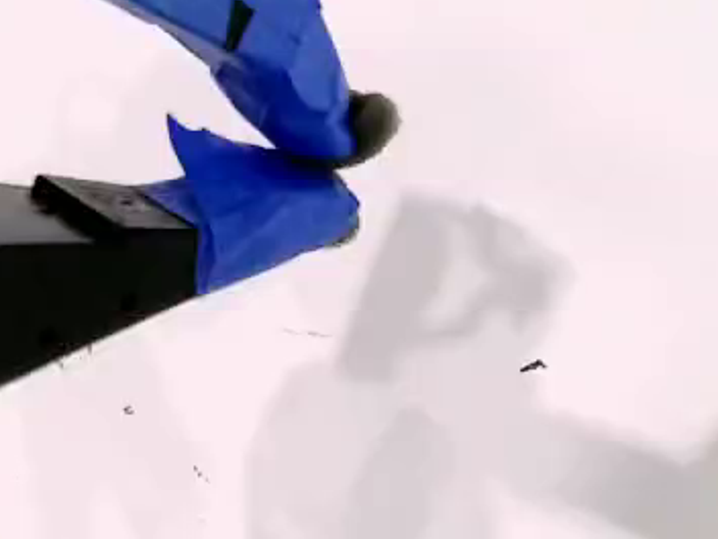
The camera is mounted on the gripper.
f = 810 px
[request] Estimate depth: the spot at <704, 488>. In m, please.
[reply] Looking through the camera, the spot at <704, 488> is about 0.122 meters away.
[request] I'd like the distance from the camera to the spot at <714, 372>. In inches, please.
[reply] In camera coordinates, the spot at <714, 372> has a depth of 4.8 inches.
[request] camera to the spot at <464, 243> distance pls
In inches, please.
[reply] The camera sees the spot at <464, 243> at a depth of 5.9 inches.
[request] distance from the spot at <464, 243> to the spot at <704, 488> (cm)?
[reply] From the spot at <464, 243> to the spot at <704, 488> it is 5.8 centimeters.
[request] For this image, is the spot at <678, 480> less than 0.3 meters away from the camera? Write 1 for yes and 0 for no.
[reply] 1
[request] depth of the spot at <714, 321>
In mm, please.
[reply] In this image, the depth of the spot at <714, 321> is roughly 122 millimeters.
